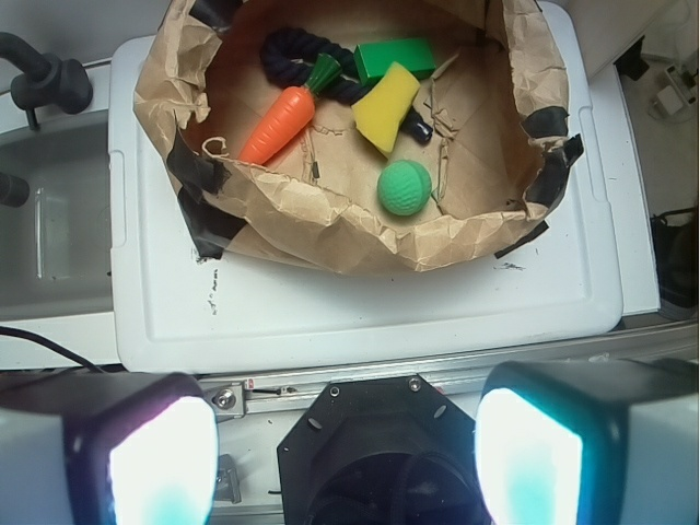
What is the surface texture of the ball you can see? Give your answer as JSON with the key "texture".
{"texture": "dimpled"}
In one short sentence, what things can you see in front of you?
I see a paper bag holding a toy carrot, a dark rope, a green block, a yellow piece and a green ball, on a white lid-like surface beside a grey sink.
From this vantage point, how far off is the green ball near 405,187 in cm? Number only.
26.3
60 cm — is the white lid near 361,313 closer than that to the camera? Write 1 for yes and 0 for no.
1
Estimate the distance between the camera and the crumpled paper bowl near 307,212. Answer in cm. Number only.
18.6
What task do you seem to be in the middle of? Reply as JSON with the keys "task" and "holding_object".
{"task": "picking items out of a paper bag or putting them into it", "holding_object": false}
